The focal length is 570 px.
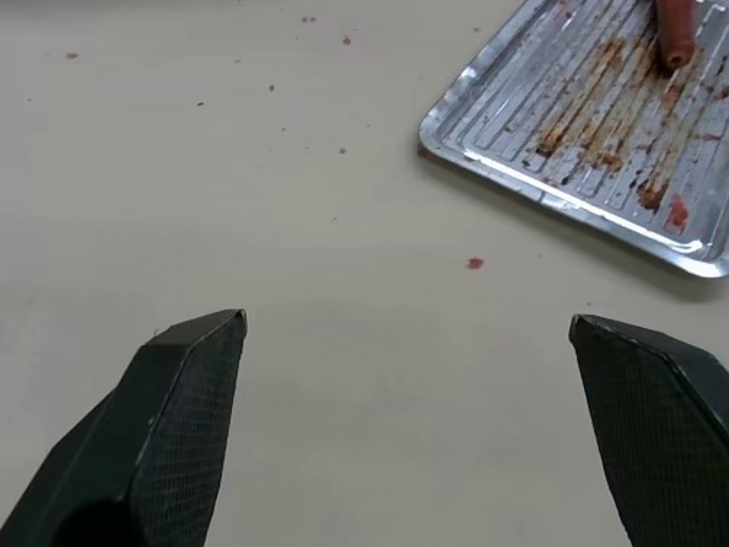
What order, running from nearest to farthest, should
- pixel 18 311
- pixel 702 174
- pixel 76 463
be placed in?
pixel 76 463 < pixel 18 311 < pixel 702 174

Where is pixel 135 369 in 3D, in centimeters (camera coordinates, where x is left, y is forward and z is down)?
(2.9, 7.2, 1.2)

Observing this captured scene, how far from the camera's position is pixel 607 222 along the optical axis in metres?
0.23

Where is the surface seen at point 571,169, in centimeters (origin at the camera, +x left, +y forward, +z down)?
(-9.1, 25.3, -4.6)

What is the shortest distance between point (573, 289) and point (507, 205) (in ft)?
0.15

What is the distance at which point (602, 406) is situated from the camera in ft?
0.29

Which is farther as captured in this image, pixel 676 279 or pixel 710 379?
pixel 676 279

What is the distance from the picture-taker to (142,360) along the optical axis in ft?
0.24

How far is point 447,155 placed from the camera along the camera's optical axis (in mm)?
250

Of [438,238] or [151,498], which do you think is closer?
[151,498]

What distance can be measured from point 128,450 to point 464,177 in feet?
0.70

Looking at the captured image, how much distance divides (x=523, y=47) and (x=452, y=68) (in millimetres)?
42

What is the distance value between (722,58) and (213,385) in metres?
0.33

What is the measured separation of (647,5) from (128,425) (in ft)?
1.19

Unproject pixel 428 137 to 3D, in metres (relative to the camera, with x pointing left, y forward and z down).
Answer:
(-0.028, 0.254, -0.060)

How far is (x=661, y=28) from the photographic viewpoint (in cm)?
30.7

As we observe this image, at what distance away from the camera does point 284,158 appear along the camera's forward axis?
0.25 m

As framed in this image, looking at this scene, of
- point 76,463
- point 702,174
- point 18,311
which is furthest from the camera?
point 702,174

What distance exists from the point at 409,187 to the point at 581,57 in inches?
5.09

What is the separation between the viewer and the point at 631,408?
7.9cm

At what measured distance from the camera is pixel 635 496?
2.97 inches

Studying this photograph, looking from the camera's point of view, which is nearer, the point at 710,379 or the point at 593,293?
the point at 710,379

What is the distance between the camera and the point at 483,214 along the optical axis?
241mm
